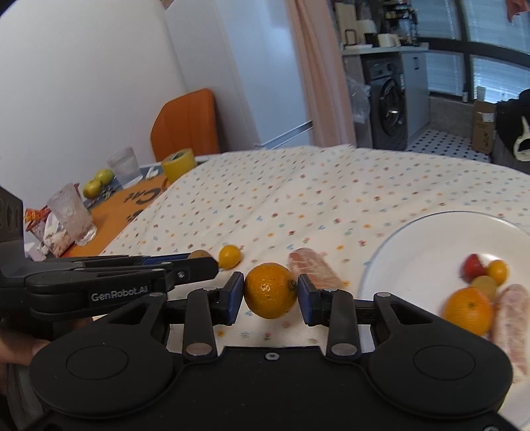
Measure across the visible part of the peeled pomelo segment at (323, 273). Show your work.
True span ≈ 5.9 cm
Edge pixels: (289, 255), (344, 284)
Span in the image = sqrt((344 - 289)^2 + (284 - 255)^2) = 62 px
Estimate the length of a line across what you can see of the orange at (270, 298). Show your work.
True span ≈ 3.2 cm
Edge pixels: (270, 262), (270, 319)
Span in the image = 319 - 262 = 57 px
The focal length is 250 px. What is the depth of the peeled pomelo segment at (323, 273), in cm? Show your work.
Depth = focal length * true span / span in the image = 250 * 5.9 / 62 = 23.8 cm
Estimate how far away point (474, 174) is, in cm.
28.7
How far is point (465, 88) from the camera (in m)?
1.622
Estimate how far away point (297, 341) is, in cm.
18.4
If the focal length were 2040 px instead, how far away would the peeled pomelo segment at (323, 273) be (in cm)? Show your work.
Depth = focal length * true span / span in the image = 2040 * 5.9 / 62 = 194.1 cm
